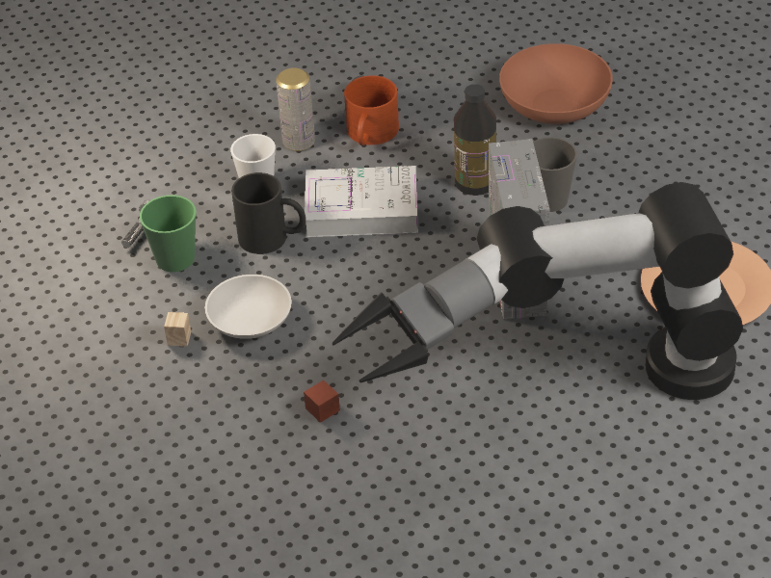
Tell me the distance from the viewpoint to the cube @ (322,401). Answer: 8.2ft
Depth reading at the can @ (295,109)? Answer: 9.4ft
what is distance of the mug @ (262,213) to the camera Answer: 8.9ft
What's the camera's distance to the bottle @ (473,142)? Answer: 9.1ft
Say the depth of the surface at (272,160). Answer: 9.2ft
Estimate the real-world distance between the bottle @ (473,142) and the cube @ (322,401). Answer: 1.7ft
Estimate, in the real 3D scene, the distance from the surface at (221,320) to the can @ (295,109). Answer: 1.3ft
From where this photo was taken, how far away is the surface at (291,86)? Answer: 9.3ft
